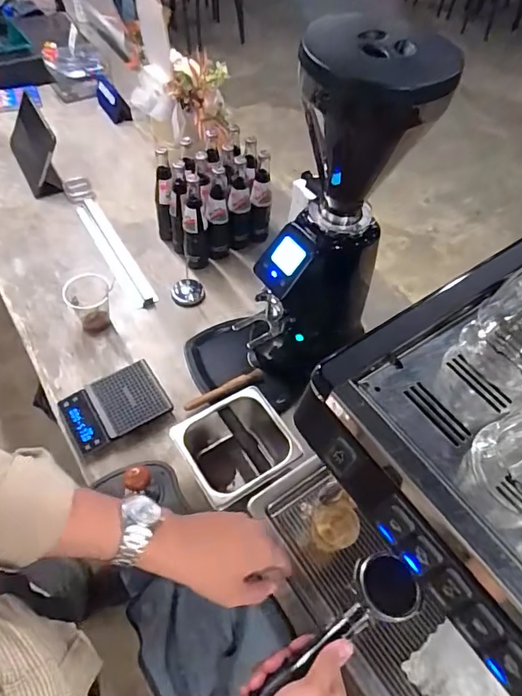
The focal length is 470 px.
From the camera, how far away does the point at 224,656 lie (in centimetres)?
69.8

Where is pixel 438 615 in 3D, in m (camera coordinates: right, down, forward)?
(0.215, 0.324, 0.587)

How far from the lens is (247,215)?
114.6cm

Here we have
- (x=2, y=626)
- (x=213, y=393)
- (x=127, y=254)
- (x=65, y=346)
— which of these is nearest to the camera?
(x=2, y=626)

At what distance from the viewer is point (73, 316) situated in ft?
3.355

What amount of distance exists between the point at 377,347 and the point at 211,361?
62.5cm

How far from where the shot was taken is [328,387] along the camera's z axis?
1.295 feet

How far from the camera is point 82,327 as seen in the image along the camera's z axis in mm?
1018

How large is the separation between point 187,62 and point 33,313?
0.692m

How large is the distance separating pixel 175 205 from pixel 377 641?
910 millimetres

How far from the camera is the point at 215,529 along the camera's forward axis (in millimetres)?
516

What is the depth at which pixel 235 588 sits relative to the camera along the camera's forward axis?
508 millimetres

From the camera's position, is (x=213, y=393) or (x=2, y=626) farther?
(x=213, y=393)

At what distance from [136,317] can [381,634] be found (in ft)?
2.483

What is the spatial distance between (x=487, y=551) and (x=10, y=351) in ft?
6.795

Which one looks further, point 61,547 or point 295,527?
point 295,527

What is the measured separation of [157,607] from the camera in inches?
28.57

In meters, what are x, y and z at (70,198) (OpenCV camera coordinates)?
(-0.514, -0.404, 1.264)

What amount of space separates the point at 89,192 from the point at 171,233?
303 millimetres

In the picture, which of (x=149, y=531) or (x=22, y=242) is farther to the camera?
(x=22, y=242)

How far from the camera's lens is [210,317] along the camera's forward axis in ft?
3.529

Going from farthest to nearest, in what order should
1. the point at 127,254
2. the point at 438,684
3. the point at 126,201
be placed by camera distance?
the point at 126,201 > the point at 127,254 > the point at 438,684

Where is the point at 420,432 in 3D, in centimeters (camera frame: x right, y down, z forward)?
(12.7, 6.7, 37.9)
